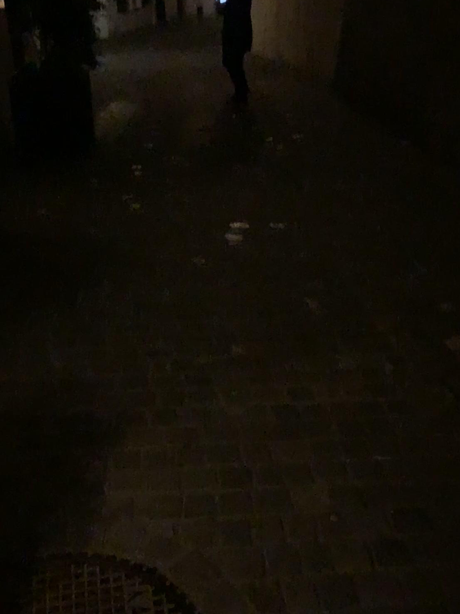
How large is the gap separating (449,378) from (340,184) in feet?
8.32

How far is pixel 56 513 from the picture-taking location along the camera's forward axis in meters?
1.82

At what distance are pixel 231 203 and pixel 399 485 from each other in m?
2.82

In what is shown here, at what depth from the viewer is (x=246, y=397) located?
2348mm

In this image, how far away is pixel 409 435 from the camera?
2.17 metres

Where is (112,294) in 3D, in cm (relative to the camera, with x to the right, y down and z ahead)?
(-55, -6, 311)

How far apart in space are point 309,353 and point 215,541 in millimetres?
1066

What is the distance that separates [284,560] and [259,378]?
2.86ft

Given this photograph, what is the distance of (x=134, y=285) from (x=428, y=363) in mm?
1433

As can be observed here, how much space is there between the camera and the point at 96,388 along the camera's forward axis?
238cm

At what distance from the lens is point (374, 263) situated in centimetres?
355

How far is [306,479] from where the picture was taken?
1.96 meters

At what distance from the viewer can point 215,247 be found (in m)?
3.74

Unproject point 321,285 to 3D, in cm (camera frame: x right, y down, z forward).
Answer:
(46, -11, 328)

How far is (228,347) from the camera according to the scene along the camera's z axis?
268 centimetres

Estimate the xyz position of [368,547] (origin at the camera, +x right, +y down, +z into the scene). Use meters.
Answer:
(0.36, 0.63, 1.72)

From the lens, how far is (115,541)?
1.73m

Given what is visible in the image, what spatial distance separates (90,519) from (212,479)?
368 mm
